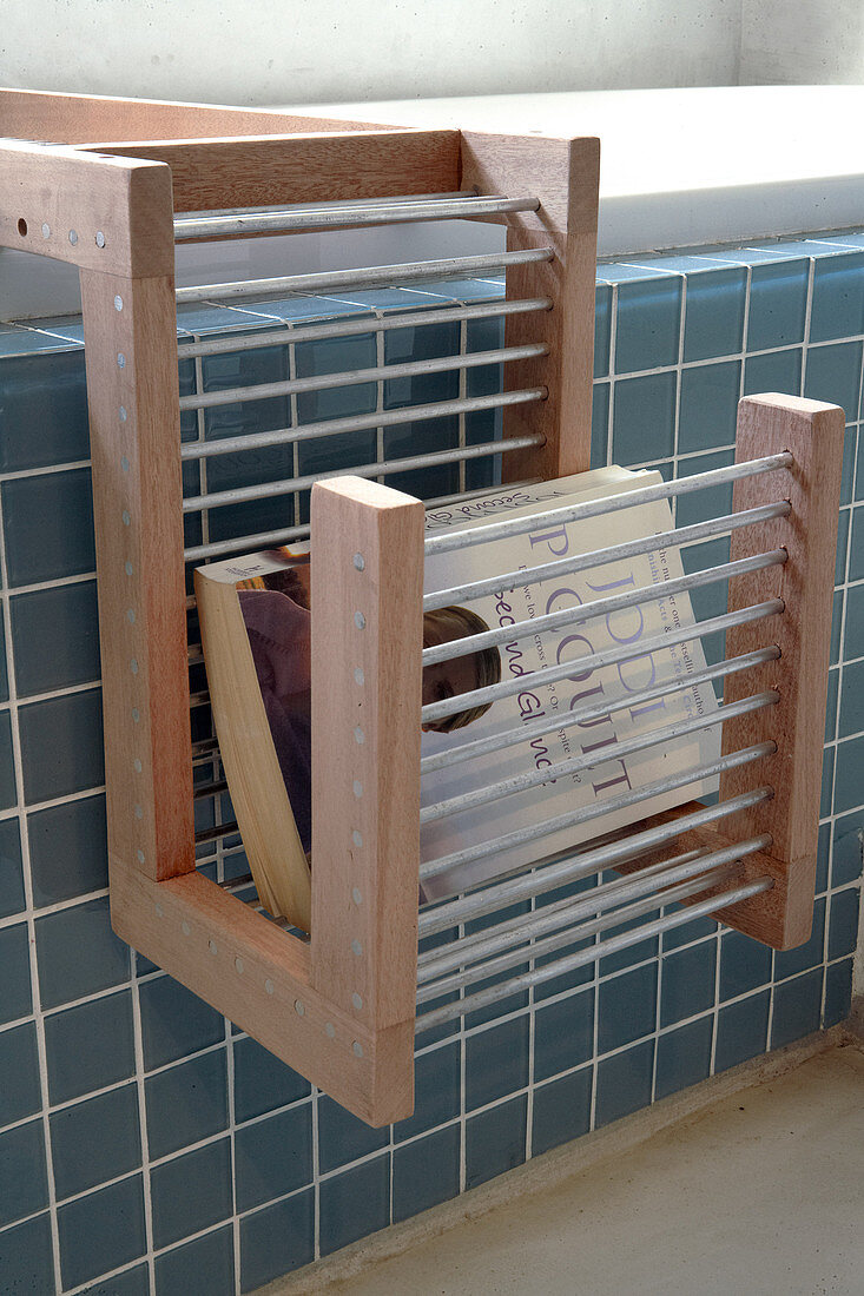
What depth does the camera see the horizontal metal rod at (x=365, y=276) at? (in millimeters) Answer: Estimated at 914 mm.
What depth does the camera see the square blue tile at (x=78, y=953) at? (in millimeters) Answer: Estimated at 985 mm.
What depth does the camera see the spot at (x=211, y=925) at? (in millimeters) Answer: Estimated at 908 mm.
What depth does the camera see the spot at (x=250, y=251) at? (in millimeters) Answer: Estimated at 986 mm.
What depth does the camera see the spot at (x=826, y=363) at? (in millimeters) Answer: Estimated at 1190 mm.
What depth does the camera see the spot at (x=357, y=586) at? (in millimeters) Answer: Estimated at 800 mm.
